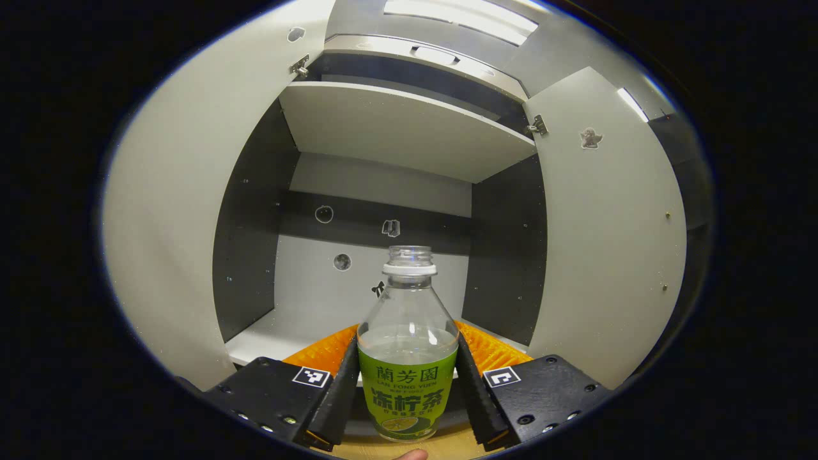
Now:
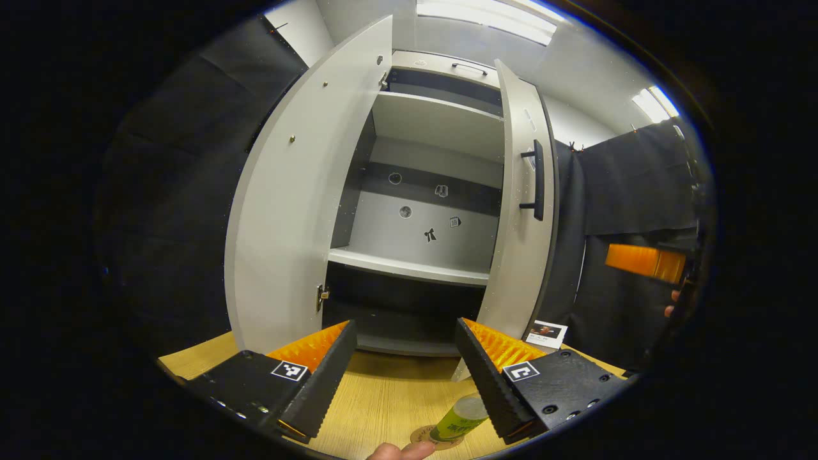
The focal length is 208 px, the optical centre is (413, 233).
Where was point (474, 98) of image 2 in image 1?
[438, 93]
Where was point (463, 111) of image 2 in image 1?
[424, 104]
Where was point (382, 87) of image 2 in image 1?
[300, 75]
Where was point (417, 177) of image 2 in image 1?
[355, 211]
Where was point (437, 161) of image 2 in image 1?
[384, 185]
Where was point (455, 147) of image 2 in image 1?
[410, 163]
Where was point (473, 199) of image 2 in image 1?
[435, 235]
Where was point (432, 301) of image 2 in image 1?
hidden
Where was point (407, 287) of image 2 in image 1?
hidden
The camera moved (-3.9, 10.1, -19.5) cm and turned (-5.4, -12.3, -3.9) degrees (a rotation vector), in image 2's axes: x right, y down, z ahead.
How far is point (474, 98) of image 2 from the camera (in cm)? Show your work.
In image 1: (438, 93)
Lens distortion: too large to triangulate
Estimated depth ≈ 50.1 cm
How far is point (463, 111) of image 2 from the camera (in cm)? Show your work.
In image 1: (424, 104)
Lens distortion: too large to triangulate
Estimated depth ≈ 42.1 cm
